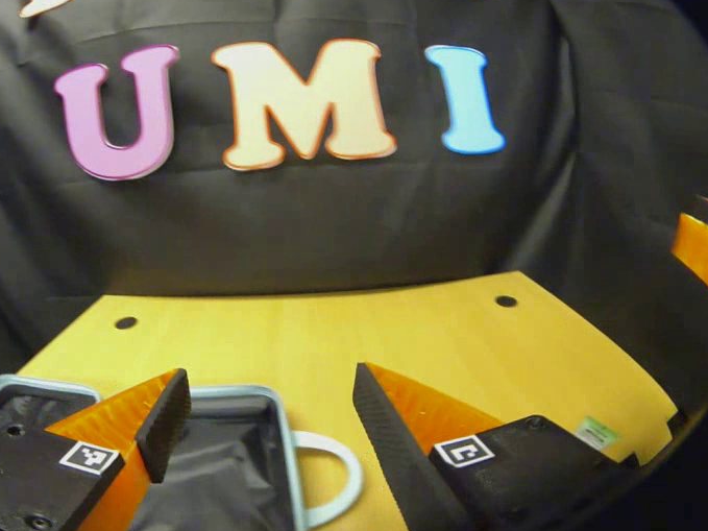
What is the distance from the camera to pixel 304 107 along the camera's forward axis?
22.54 inches

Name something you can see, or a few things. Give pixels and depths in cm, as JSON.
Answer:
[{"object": "smooth yellow wooden tabletop", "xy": [319, 342], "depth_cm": 58.1}]

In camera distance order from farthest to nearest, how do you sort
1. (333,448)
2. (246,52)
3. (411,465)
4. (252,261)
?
(252,261)
(246,52)
(333,448)
(411,465)

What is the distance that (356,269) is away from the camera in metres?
0.75

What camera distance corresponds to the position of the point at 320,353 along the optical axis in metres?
0.55

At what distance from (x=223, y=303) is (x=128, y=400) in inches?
24.83

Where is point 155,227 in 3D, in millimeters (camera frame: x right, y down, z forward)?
(-417, -86, 613)

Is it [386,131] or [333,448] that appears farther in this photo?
[386,131]

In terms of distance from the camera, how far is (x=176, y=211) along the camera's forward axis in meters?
0.61

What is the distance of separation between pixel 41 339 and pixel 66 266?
31.5 cm

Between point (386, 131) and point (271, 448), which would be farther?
point (386, 131)

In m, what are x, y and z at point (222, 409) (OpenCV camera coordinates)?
(-0.143, 0.201, 0.344)

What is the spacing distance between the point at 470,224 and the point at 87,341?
34.89 inches

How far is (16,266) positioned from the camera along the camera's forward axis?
53.8cm

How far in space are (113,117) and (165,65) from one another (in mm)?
170

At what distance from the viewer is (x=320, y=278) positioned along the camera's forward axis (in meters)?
0.74

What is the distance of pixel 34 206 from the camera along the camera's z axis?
512 millimetres

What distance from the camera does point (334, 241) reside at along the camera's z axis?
708 millimetres
